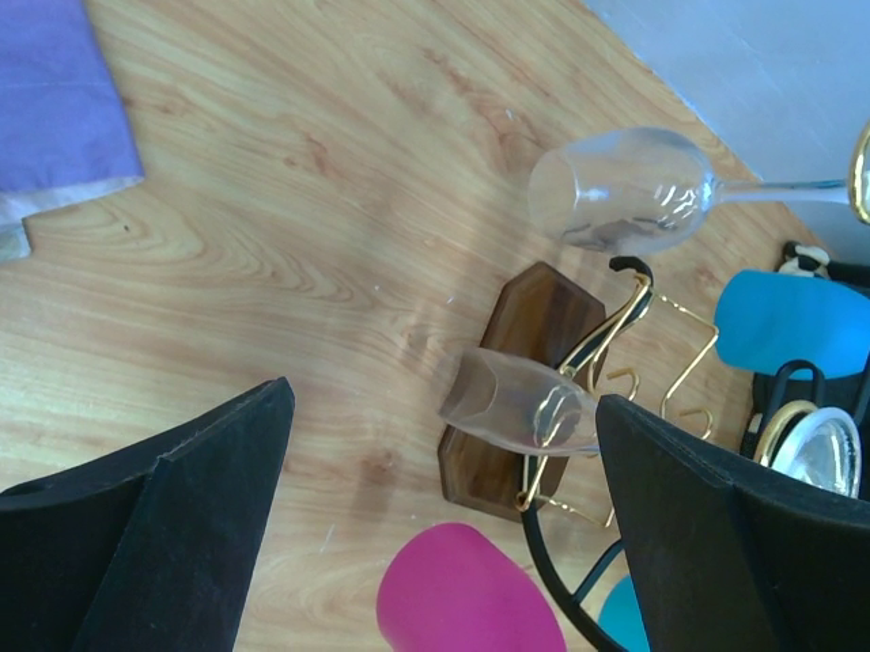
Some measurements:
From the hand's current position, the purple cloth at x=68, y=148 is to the left.
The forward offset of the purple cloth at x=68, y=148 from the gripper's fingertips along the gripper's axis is 15 cm.
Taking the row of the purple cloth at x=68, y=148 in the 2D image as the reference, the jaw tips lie below it.
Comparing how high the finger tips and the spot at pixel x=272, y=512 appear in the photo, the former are higher.
